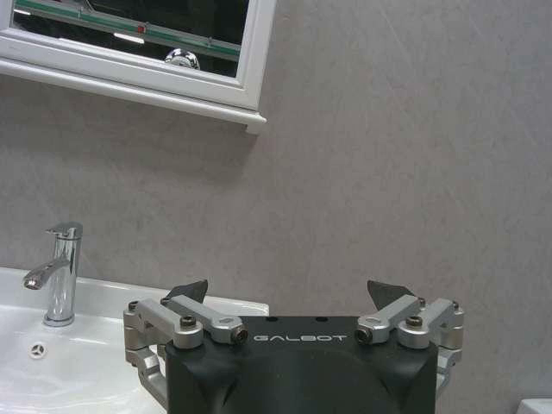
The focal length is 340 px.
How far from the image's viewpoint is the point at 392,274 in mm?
778

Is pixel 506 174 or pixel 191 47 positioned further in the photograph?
pixel 506 174

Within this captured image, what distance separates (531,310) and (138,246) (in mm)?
962

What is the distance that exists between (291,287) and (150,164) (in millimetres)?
408

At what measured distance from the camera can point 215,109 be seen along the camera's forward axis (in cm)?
59.5

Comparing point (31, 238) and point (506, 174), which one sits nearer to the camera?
point (31, 238)

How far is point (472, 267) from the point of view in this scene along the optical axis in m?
0.801

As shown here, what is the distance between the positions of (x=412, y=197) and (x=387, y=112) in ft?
0.673

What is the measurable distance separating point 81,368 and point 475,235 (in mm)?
881

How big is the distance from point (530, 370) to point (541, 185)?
46.9 cm

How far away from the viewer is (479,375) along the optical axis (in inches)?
32.30

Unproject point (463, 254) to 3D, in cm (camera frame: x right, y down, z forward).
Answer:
(46.5, 11.1, 79.6)

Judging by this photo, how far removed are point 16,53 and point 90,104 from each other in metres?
0.143

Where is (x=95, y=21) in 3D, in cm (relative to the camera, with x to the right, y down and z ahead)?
(-31.2, -33.5, 58.8)

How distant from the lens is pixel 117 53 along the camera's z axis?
0.578m

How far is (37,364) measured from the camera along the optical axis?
22.16 inches

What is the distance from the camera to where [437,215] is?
0.783 m

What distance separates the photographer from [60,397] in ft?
1.819

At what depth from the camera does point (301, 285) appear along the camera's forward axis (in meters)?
0.756

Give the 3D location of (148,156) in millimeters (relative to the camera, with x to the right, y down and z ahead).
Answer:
(-254, -109, 694)
